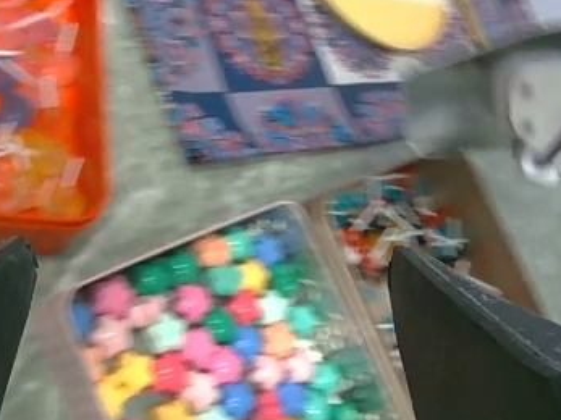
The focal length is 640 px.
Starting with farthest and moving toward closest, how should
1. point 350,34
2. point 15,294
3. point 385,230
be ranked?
point 350,34, point 385,230, point 15,294

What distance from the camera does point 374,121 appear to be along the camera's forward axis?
1.829 ft

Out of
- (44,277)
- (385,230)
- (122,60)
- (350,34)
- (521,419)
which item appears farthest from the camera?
(350,34)

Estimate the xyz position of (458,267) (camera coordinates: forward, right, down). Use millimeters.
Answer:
(550, 150, 48)

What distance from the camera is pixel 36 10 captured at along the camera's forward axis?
1.254 feet

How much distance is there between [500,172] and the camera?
664mm

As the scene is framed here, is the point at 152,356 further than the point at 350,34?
No

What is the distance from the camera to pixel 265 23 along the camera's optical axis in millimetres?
521

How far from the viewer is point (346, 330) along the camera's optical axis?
0.417m

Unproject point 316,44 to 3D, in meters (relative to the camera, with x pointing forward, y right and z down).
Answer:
(0.551, 0.031, -0.145)

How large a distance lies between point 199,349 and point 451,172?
28.5cm

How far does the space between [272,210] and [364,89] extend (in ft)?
0.675

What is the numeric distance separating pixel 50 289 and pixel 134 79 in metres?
0.158

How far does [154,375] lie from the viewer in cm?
35.0

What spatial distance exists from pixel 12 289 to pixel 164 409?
233 mm

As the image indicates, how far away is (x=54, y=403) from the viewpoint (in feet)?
1.077

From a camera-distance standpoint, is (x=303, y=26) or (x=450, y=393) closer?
(x=450, y=393)

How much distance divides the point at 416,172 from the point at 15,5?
348mm

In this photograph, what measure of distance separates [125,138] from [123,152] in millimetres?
11

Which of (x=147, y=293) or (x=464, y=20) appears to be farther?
(x=464, y=20)

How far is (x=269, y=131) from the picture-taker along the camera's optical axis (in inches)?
18.66

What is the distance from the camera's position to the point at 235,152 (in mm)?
440

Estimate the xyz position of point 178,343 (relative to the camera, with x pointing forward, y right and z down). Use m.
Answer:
(0.362, -0.058, 0.076)
